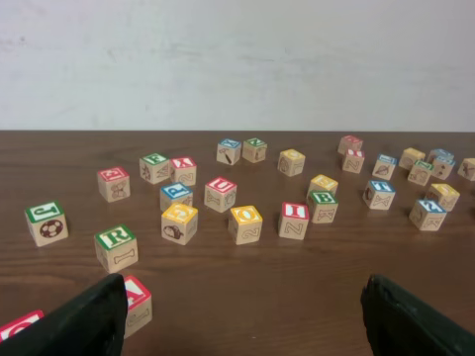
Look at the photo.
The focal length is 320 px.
Operator: A crop window is centered on the big red-framed cube @ (x=219, y=199). To re-center it on the wooden cube @ (x=46, y=218), which way should it slide, left or right?
Robot: left
Operator: If the frame stays fixed, which way must the picture move to put the wooden cube @ (x=46, y=218) in the centre, right or left?
Robot: right
